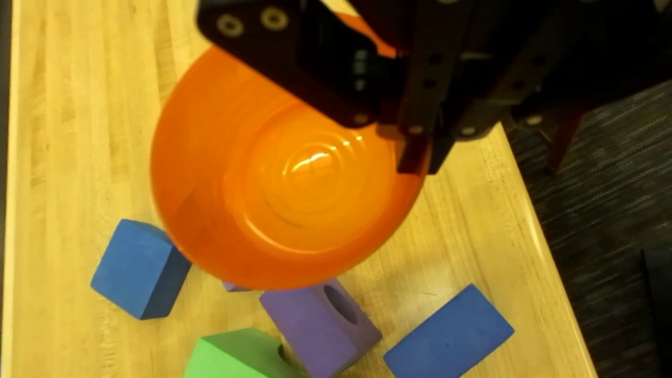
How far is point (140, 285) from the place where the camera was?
419 millimetres

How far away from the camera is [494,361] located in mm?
357

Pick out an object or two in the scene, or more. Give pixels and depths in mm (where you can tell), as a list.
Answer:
- purple block (321, 325)
- green block (235, 354)
- blue block (133, 270): 425 mm

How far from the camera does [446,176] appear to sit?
15.60 inches

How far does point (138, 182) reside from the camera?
1.614 ft
